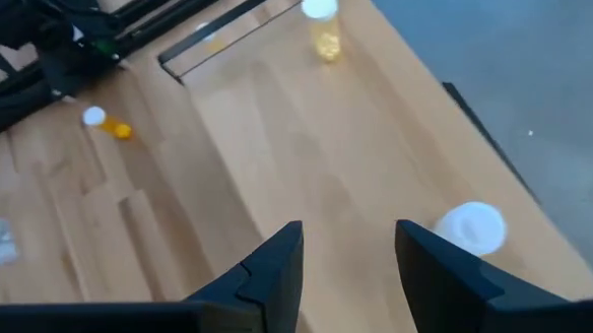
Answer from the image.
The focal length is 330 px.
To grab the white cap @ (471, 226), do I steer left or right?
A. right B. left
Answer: A
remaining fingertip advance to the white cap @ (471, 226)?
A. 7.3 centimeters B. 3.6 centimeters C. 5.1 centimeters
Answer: A
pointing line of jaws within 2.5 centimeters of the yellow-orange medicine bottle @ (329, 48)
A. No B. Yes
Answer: A
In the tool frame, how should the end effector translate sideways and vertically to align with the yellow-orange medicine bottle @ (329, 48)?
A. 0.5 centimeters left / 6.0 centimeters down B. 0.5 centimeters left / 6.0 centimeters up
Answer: B
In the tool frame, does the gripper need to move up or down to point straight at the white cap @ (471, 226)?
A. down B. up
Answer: A
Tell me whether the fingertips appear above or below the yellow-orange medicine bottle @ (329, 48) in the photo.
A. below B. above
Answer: A
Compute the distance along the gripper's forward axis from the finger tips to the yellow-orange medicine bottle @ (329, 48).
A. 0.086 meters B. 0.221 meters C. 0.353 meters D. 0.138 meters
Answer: B
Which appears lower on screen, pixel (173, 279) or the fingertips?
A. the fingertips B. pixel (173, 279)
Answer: B
